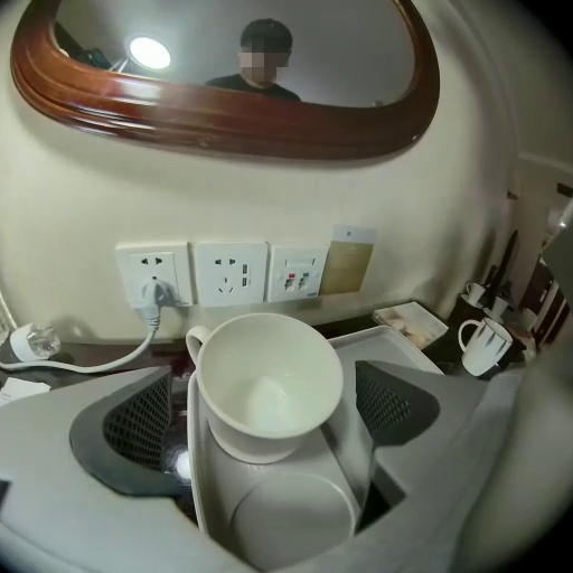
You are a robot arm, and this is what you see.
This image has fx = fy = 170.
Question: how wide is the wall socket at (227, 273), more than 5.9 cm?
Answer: yes

